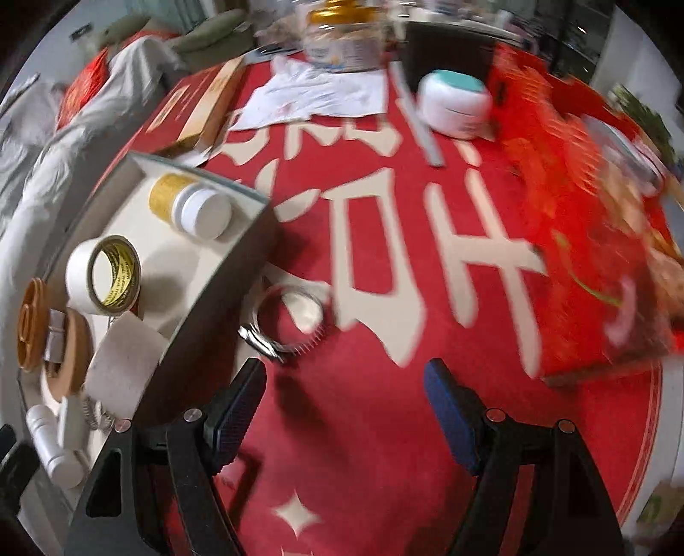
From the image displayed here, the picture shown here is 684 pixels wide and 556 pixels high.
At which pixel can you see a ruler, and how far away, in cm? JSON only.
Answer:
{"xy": [421, 124], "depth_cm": 19.0}

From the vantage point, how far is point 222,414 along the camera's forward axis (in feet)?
0.236

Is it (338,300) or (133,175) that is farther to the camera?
(133,175)

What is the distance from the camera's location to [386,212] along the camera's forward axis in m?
0.159

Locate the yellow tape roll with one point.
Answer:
[104, 273]

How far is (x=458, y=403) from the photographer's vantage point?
8.0 centimetres

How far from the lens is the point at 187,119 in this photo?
19.6 centimetres

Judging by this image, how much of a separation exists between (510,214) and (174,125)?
32.8cm

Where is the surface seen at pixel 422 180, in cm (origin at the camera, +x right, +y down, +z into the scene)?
(5.4, -7.9, 16.8)

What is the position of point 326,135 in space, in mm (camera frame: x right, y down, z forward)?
(-15, -131, 192)

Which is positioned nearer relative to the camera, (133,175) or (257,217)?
(257,217)

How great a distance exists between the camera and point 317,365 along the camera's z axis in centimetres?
12.8

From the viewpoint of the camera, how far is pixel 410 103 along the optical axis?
202 millimetres

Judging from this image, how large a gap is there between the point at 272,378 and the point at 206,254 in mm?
90

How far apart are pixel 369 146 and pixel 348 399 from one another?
179 mm

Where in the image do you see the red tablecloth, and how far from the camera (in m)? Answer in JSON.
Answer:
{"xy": [384, 448], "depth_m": 0.111}

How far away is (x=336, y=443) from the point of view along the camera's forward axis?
0.371 feet

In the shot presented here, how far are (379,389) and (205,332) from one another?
9.3cm

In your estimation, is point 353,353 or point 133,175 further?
point 133,175

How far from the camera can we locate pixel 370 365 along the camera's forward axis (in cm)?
12.6
